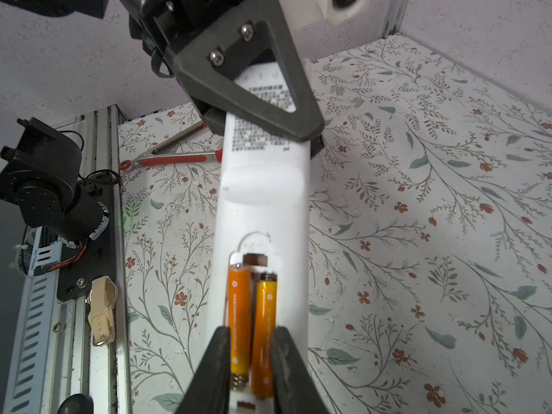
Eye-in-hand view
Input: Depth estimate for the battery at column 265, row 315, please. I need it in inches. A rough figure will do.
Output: 4 inches.
